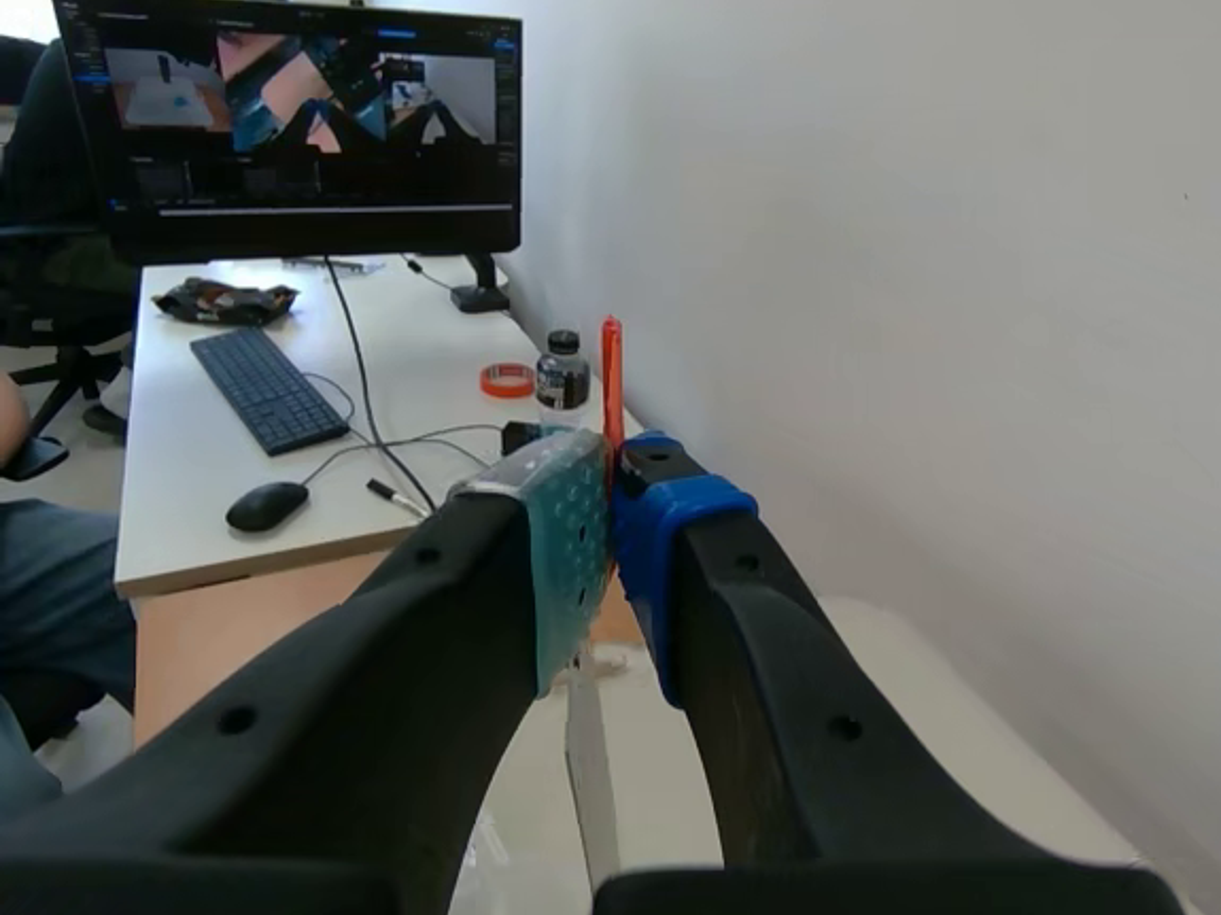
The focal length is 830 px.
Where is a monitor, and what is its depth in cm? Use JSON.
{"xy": [300, 122], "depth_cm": 122.5}
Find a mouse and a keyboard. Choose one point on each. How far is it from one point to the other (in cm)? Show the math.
Mouse: pixel (270, 506), depth ≈ 100.7 cm
Keyboard: pixel (266, 385), depth ≈ 127.4 cm
Offset in the image plane ≈ 22.0 cm
Depth offset = 127.4 - 100.7 = 26.7 cm
Straight-line distance = √(offset in the image plane² + depth offset²) = √(22.0² + 26.7²) = 34.6 cm
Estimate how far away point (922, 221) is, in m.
0.77
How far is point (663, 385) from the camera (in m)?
1.27
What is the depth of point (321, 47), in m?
1.19
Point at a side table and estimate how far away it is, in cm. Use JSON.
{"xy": [194, 536], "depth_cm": 97.3}
